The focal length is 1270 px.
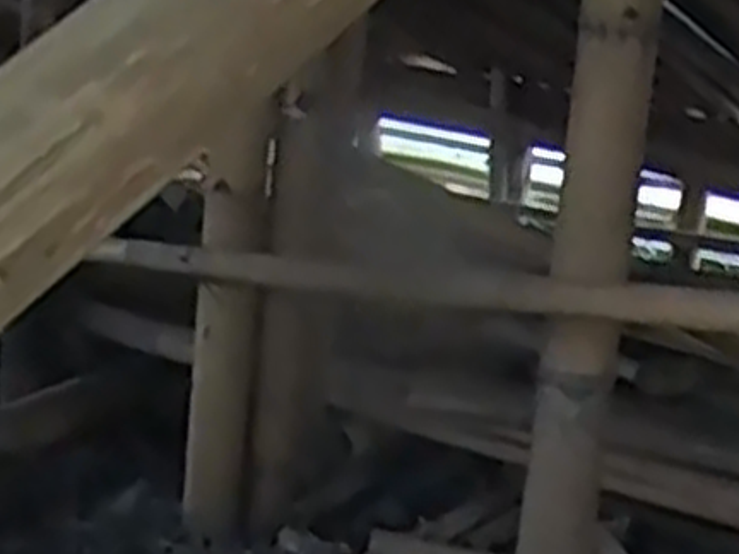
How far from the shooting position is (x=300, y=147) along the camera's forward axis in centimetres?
173.8

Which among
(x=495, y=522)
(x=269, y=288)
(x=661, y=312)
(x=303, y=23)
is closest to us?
(x=303, y=23)

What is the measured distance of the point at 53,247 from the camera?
39.3cm

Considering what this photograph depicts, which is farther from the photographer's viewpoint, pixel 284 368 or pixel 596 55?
pixel 284 368

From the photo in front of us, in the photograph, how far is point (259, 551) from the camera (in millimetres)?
1738

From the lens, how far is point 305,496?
1.924 metres

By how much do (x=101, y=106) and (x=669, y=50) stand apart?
2.616 meters

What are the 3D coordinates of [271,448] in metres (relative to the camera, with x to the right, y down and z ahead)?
(-0.145, 0.252, 1.877)

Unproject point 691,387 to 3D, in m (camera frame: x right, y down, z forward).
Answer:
(0.509, 0.174, 2.012)

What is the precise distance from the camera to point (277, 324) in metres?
1.769

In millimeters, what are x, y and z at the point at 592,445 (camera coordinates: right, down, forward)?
(267, 201, 1526)

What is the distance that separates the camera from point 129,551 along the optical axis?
5.474 ft

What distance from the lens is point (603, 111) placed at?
56.29 inches

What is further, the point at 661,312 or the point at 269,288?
the point at 269,288

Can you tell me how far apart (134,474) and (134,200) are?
58.95 inches

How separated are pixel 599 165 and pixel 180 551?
2.560 feet

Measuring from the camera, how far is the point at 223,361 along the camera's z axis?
5.795 feet

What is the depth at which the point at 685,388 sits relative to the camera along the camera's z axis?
200.8cm

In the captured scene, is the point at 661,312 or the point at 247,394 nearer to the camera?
the point at 661,312

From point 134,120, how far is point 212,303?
4.286 feet

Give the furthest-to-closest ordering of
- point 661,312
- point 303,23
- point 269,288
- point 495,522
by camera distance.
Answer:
point 495,522 > point 269,288 > point 661,312 > point 303,23

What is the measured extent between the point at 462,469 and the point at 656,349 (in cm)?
35.3

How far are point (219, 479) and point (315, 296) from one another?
0.297m
